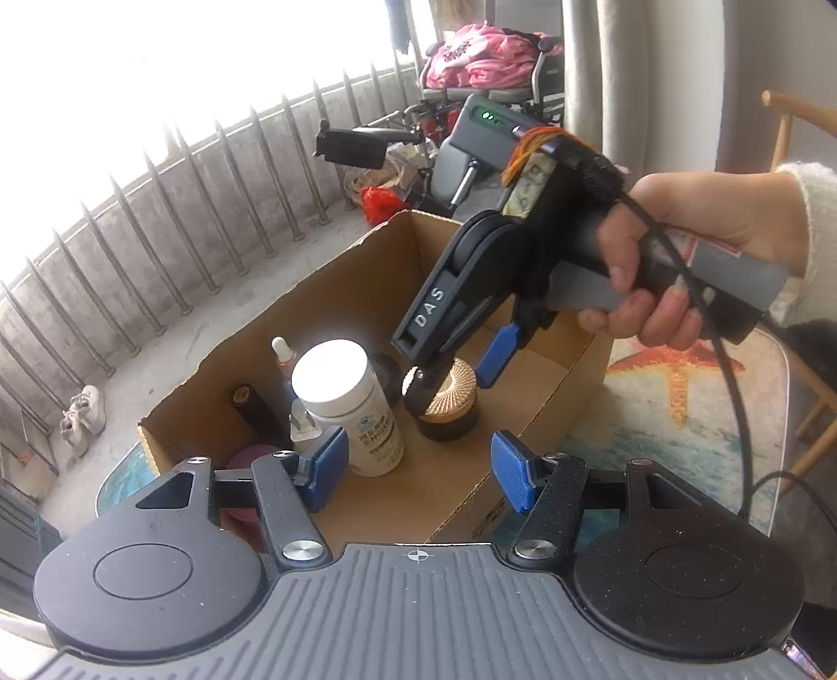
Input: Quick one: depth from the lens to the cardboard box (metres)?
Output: roughly 0.291 m
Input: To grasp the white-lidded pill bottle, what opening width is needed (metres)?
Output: roughly 0.047 m
